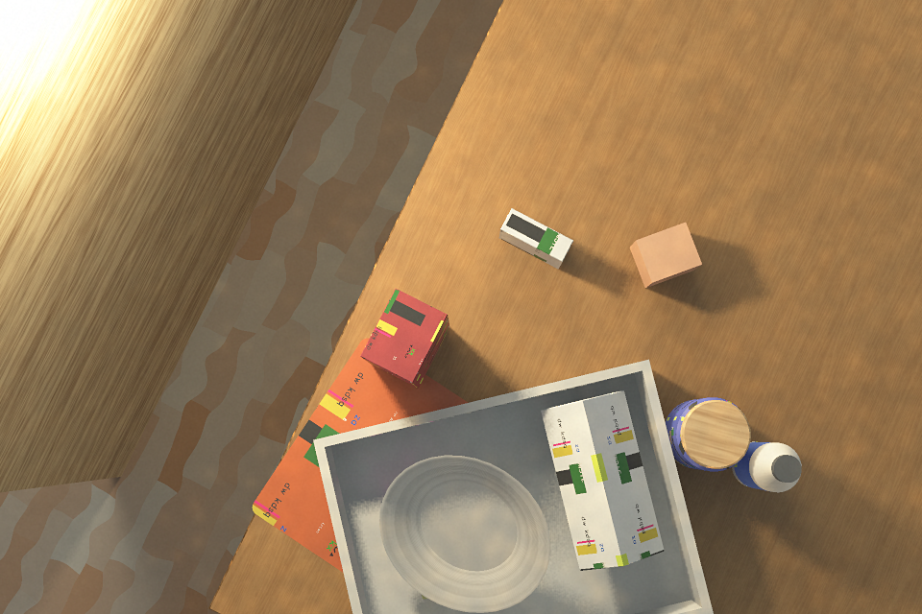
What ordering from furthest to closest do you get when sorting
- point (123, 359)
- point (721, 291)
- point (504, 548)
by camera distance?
point (123, 359), point (721, 291), point (504, 548)

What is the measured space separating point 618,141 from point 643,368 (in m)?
0.295

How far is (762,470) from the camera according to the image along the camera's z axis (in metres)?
1.459

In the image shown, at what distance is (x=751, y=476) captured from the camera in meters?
1.488

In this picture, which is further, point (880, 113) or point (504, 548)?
point (880, 113)

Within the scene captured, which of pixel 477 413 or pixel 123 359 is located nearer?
pixel 477 413

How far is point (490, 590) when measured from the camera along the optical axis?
1514 millimetres

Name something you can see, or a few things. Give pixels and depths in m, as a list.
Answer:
- jar [708,434]: 1.467 m
- plate [465,533]: 1.508 m

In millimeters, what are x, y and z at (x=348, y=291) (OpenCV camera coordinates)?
(-202, -28, 2357)

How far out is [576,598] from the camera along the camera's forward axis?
1573 millimetres

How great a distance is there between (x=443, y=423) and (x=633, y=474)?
238 mm

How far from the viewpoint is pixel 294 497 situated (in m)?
1.589

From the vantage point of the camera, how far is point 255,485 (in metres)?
2.325

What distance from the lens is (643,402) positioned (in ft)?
5.172

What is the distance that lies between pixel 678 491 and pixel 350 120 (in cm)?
112.6

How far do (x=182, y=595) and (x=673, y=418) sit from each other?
1.132 metres

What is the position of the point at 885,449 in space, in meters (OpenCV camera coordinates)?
(0.513, 0.172, 1.591)

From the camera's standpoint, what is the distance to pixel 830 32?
5.381ft
